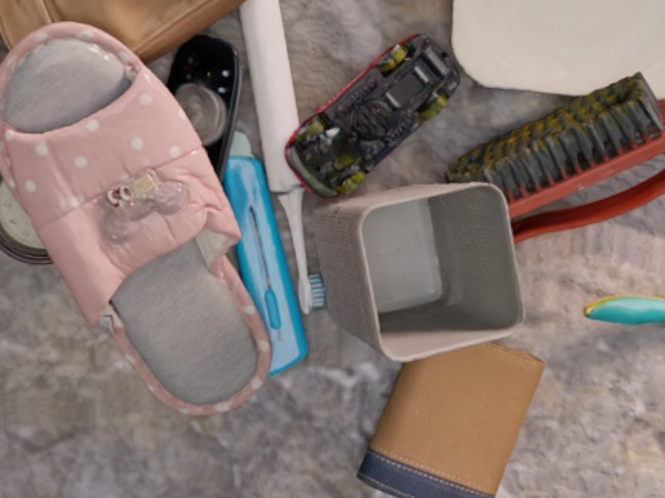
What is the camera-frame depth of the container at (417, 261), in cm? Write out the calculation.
Edge pixels: (325, 291), (515, 250)
Actual span parallel to the image plane: about 11.6 cm
Span in the image = sqrt((515 - 325)^2 + (291 - 250)^2) = 194 px
Focal length: about 1410 px
Distance = focal length * actual span / span in the image = 1410 * 11.6 / 194 = 84.3 cm
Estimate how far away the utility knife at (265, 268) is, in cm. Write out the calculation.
Edge pixels: (231, 134), (293, 366)
Actual span parallel to the image plane: about 15.4 cm
Span in the image = sqrt((293 - 231)^2 + (366 - 134)^2) = 240 px
Distance = focal length * actual span / span in the image = 1410 * 15.4 / 240 = 90.5 cm
